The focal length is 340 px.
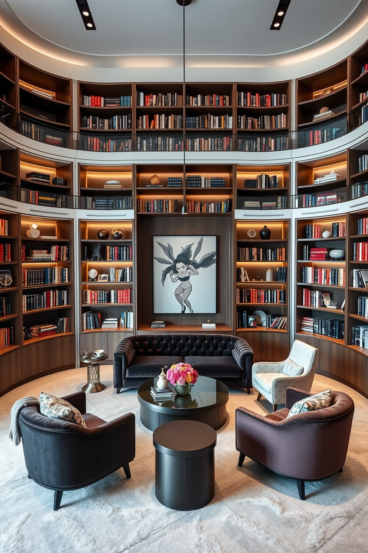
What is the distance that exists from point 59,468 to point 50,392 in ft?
8.97

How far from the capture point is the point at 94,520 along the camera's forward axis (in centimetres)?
256

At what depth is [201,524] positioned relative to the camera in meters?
2.51

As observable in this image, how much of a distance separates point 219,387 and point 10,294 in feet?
11.9

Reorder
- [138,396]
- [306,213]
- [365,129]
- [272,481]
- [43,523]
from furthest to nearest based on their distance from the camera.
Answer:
1. [306,213]
2. [365,129]
3. [138,396]
4. [272,481]
5. [43,523]

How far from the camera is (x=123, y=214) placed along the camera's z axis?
6387mm

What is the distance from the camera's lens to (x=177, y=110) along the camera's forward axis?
651 centimetres

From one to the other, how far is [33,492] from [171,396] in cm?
161

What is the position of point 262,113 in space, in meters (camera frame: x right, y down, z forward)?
(1.54, -3.20, 6.67)

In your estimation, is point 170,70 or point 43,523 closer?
point 43,523

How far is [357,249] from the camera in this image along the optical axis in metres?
5.31

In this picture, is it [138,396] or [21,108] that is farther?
[21,108]

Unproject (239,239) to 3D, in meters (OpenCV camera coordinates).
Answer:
(1.07, -0.71, 6.55)

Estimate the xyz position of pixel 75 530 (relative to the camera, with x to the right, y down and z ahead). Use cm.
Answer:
(-78, 184, 246)

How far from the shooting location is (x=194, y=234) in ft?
22.3

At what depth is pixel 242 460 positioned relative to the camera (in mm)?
3225

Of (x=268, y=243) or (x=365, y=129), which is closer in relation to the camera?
(x=365, y=129)

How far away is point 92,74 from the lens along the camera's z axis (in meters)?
6.34

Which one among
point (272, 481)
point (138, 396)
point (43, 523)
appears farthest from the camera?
point (138, 396)

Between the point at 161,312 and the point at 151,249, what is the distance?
4.21 ft

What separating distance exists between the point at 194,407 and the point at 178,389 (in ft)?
1.22

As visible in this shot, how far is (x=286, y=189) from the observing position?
255 inches

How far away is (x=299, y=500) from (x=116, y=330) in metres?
4.39
